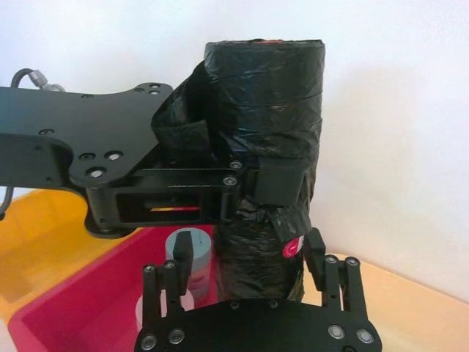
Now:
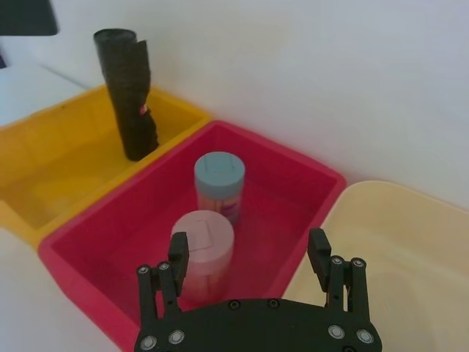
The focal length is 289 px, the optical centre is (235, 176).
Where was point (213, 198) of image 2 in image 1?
hidden
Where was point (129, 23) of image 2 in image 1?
hidden
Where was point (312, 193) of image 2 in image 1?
hidden
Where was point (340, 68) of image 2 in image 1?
hidden
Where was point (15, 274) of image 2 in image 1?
out of view
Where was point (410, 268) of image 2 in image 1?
hidden
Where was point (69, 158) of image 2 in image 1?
[55, 233]
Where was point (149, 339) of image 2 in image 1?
on the gripper
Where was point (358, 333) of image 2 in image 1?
on the gripper
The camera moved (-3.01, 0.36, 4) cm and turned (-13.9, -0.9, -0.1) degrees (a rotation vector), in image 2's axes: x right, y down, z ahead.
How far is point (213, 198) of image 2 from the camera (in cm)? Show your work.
In image 1: hidden, so can't triangulate
Estimated depth ≈ 27.4 cm
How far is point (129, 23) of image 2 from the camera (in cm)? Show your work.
In image 1: hidden, so can't triangulate
Estimated depth ≈ 38.2 cm
